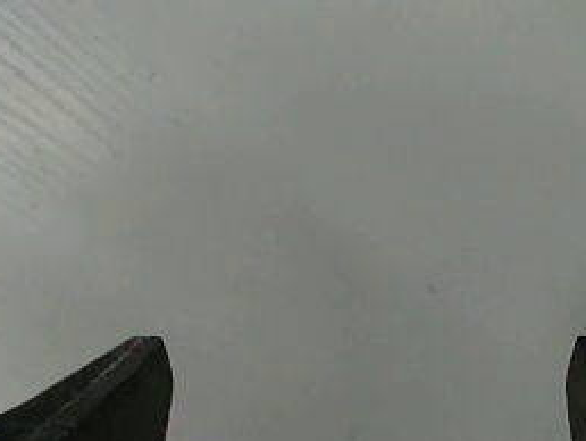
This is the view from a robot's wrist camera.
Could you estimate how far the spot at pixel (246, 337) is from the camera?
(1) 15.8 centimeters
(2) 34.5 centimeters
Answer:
(2) 34.5 centimeters
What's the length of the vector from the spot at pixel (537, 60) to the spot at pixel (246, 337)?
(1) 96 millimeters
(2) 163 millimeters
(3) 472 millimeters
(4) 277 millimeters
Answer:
(2) 163 millimeters
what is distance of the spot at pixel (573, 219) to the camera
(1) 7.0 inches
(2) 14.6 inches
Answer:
(2) 14.6 inches
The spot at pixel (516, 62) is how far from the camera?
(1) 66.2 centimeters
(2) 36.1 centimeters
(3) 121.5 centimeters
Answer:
(2) 36.1 centimeters
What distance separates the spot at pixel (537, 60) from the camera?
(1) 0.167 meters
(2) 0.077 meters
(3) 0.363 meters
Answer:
(3) 0.363 meters
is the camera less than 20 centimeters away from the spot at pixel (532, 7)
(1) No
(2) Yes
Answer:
(1) No
